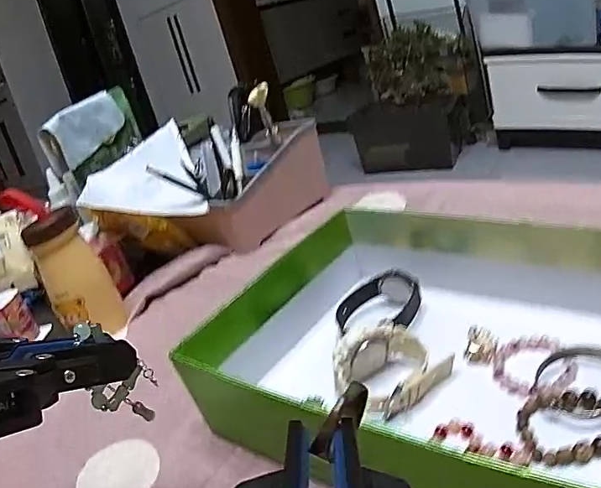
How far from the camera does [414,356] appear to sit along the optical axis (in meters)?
0.340

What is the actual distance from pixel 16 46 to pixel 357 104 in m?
2.535

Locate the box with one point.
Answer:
[422,484]

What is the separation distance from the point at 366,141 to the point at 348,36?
88.65 inches

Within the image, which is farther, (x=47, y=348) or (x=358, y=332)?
(x=358, y=332)

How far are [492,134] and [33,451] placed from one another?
195.8cm

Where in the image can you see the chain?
[126, 399]

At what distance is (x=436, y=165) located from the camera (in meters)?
1.862

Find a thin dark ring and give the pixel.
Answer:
[346,407]

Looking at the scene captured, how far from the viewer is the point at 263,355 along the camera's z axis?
381mm

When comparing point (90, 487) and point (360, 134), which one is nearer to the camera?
point (90, 487)

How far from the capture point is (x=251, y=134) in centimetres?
67.7

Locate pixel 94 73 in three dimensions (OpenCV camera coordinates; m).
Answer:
(-1.625, -1.382, 3.720)

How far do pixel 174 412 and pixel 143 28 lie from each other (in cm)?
309.5

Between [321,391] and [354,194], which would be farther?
[354,194]

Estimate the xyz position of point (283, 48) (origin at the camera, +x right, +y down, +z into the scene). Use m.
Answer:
(-0.121, -1.291, 3.231)

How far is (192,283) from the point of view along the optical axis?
1.852ft

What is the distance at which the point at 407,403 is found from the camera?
31.0 cm

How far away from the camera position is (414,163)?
190.4 cm

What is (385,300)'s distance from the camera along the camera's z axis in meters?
0.427
